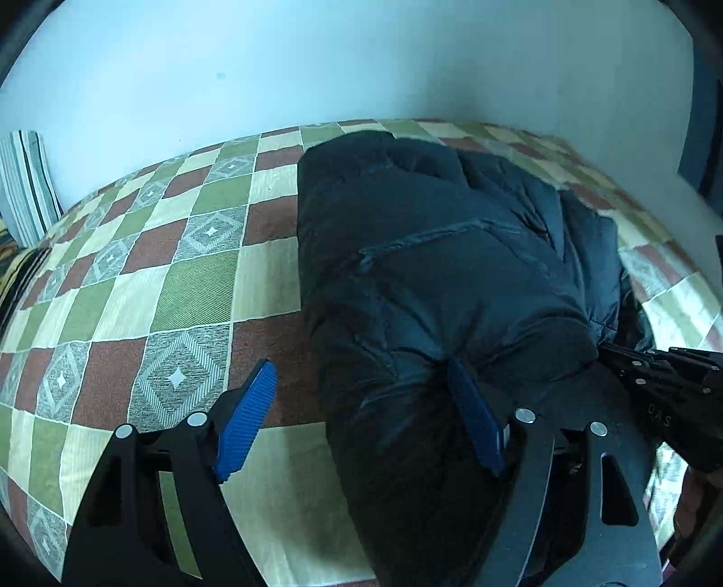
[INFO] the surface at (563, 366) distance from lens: 0.11 m
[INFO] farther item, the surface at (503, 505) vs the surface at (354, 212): the surface at (354, 212)
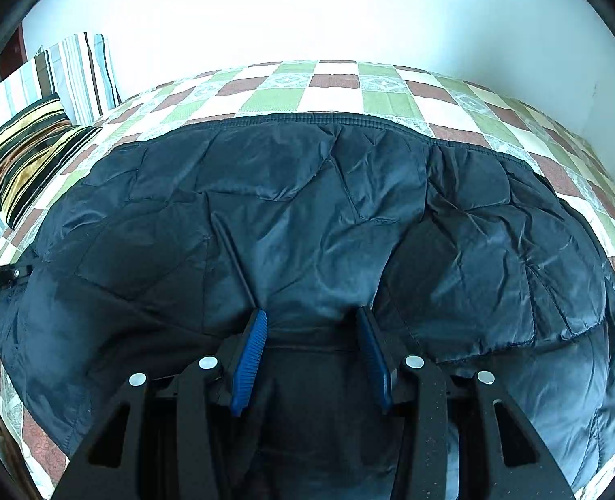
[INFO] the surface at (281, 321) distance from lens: 0.12 m
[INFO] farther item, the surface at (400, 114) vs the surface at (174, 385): the surface at (400, 114)
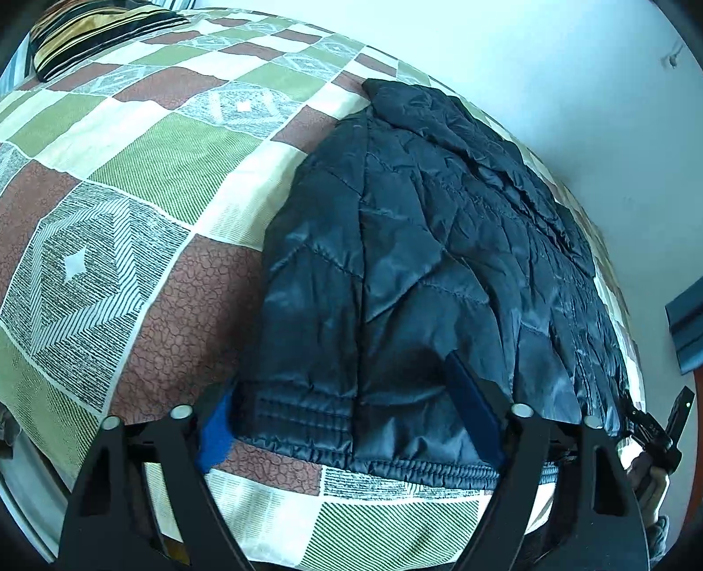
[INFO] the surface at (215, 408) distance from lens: 0.07 m
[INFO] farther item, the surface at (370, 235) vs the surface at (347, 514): the surface at (370, 235)
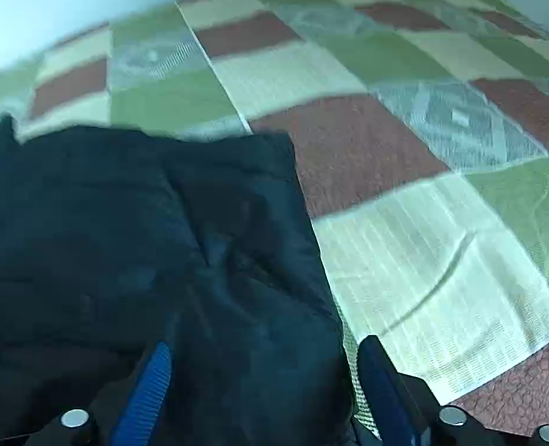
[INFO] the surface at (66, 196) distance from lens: 0.17 m
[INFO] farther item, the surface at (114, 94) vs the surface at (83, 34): the surface at (83, 34)
